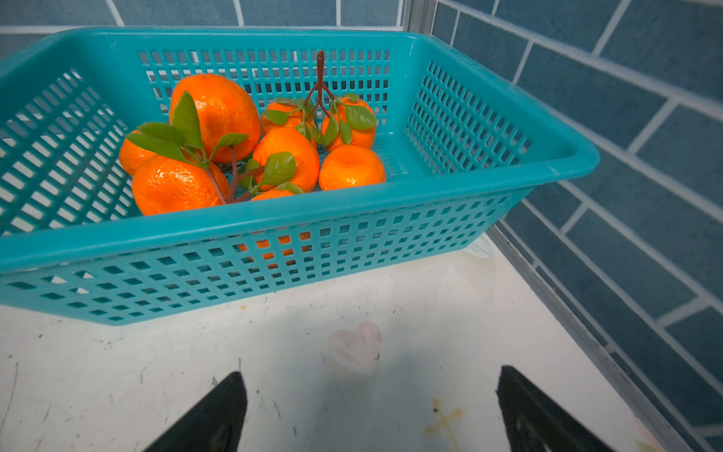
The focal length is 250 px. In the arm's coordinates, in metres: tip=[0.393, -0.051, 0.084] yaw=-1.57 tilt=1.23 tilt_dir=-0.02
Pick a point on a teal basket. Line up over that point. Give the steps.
Teal basket: at (470, 143)
Spot straight below the gripper: (358, 423)
Error right in the image ≈ 0.101 m
Error up in the image ≈ 0.197 m
Image right, in the arm's axes = (cos(yaw), sin(yaw)) = (cos(-1.57), sin(-1.57)) = (0.001, -1.000)
Image up, in the arm's axes = (-sin(yaw), cos(yaw)) = (1.000, 0.001)
Move = error right * image right + error up * image up = 0.101 * (0.001, -1.000) + 0.197 * (1.000, 0.001) = (0.197, -0.101) m
Target = tip + move = (0.393, -0.051) + (0.197, -0.101) = (0.590, -0.152) m
Length of the move = sqrt(0.197^2 + (-0.101)^2) = 0.221 m
Lined up already (within 0.02 m)? 0.221 >= 0.02, so no
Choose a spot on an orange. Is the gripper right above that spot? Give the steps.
Orange: at (224, 104)
Spot straight below the gripper: (358, 423)
Error right in the image ≈ -0.116 m
Error up in the image ≈ 0.183 m
Image right, in the arm's axes = (cos(yaw), sin(yaw)) = (cos(-1.57), sin(-1.57)) = (0.001, -1.000)
Image up, in the arm's axes = (-sin(yaw), cos(yaw)) = (1.000, 0.001)
Move = error right * image right + error up * image up = -0.116 * (0.001, -1.000) + 0.183 * (1.000, 0.001) = (0.183, 0.116) m
Target = tip + move = (0.393, -0.051) + (0.183, 0.116) = (0.576, 0.065) m
Length of the move = sqrt(0.183^2 + 0.116^2) = 0.217 m
Lined up (within 0.02 m)? 0.217 >= 0.02, so no
